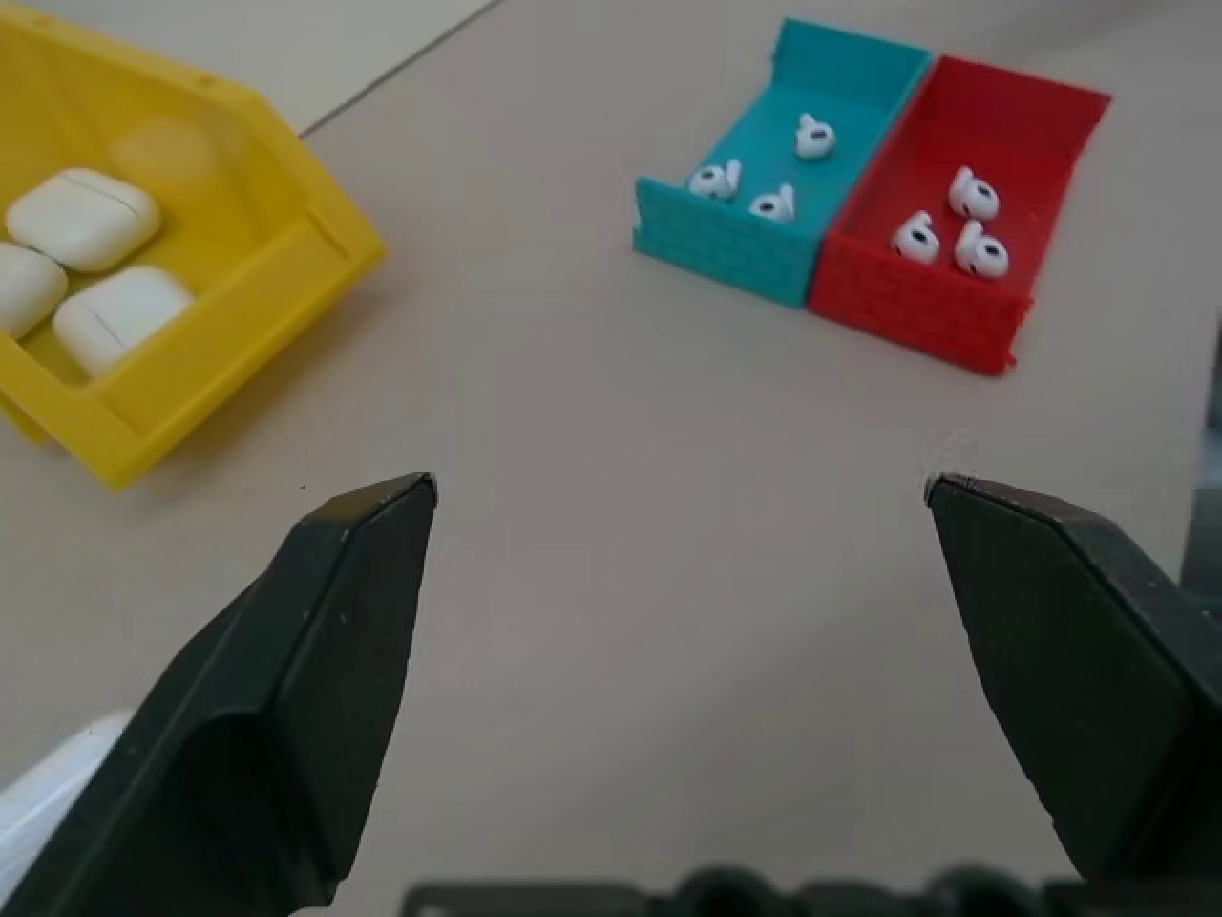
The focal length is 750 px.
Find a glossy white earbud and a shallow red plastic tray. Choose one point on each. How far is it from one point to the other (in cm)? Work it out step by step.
Glossy white earbud: pixel (982, 256), depth ≈ 27.5 cm
Shallow red plastic tray: pixel (957, 314), depth ≈ 24.7 cm
Difference across the image ≈ 3.5 cm
Depth difference = 27.5 − 24.7 = 2.8 cm
Distance = √(difference across the image² + depth difference²) = √(3.5² + 2.8²) = 4.5 cm
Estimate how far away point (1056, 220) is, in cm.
29.6
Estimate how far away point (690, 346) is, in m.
0.265
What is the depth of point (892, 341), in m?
0.266
